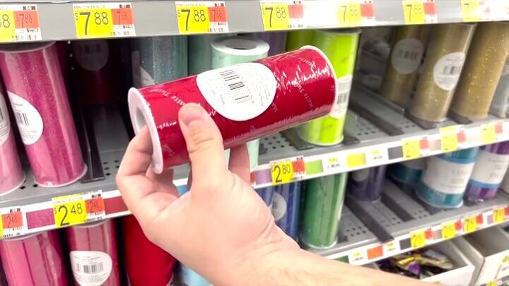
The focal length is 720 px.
Q1. What gripper opening do I need for the gold glitter tulle roll at (441, 71), in centimeters? No need to be exact. Spell it out.
A1. five centimetres

Q2. How big is the gold glitter tulle roll at (441, 71) along its longest side, in centimeters? No need to be exact. Spell it out.
A2. fourteen centimetres

